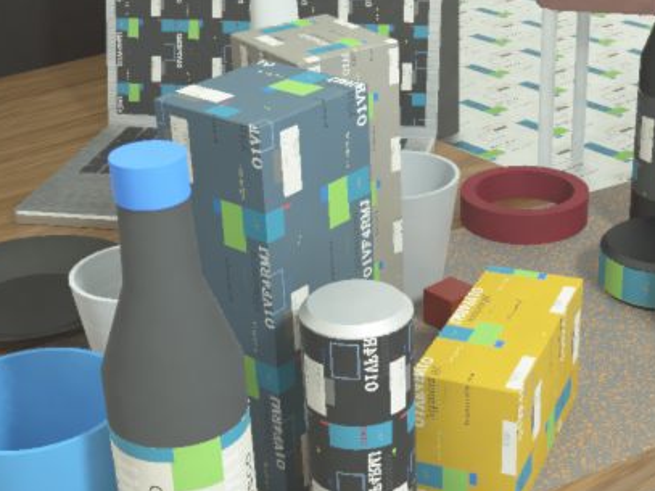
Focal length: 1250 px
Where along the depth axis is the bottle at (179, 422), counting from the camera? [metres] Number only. 0.503
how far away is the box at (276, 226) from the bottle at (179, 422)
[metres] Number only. 0.124
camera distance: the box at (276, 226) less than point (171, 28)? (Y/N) Y
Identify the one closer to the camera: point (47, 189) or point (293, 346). point (293, 346)
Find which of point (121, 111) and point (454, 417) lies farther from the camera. point (121, 111)
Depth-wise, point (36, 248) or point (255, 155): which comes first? point (255, 155)
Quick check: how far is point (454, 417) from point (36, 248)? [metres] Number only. 0.423
